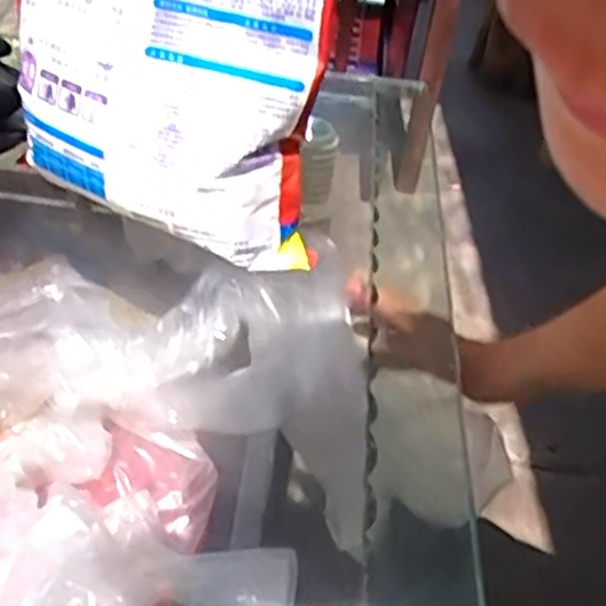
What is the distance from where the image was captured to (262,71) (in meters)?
0.499

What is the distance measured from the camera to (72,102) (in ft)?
1.775

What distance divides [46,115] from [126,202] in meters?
0.090

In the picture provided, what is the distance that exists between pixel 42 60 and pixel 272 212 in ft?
0.669

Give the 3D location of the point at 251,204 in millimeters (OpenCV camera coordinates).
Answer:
(-36, -69, 542)

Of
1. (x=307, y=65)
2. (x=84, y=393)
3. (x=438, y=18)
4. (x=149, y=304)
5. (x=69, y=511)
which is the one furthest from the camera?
(x=438, y=18)

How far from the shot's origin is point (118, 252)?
0.693 m

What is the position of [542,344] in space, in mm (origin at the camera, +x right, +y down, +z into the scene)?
(176, 29, 604)

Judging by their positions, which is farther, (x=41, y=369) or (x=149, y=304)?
(x=149, y=304)

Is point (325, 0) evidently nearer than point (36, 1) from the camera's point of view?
Yes

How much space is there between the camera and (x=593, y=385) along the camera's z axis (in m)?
0.615

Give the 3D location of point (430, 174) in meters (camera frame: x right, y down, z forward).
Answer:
(0.328, -0.337, 2.057)

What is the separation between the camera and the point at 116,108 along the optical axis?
0.528m

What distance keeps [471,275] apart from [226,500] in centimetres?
142.4

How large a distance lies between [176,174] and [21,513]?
0.815 feet

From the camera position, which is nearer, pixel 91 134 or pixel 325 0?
pixel 325 0

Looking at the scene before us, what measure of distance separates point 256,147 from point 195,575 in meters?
0.274

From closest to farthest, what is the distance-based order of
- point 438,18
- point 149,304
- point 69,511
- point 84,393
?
point 69,511 → point 84,393 → point 149,304 → point 438,18

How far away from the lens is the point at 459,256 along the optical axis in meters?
1.926

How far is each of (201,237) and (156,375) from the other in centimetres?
10.5

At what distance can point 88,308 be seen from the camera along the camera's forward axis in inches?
21.87

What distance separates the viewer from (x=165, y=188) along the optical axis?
538mm

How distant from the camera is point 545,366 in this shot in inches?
23.92
